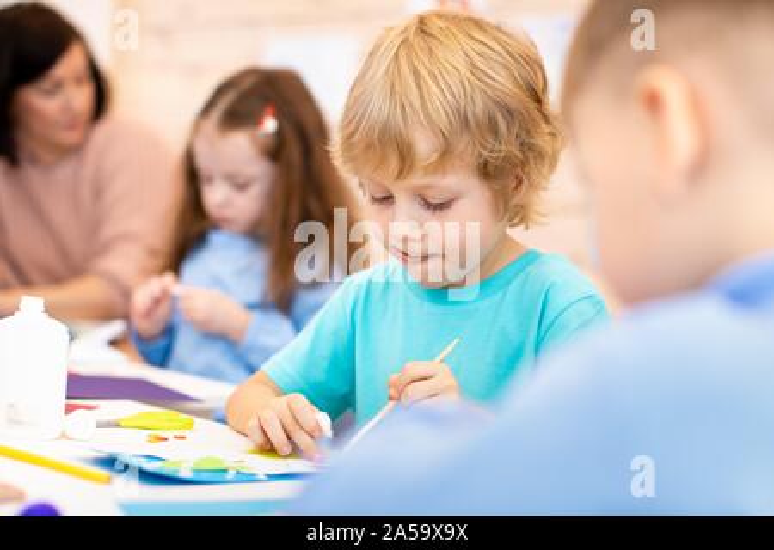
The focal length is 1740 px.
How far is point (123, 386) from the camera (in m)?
1.39
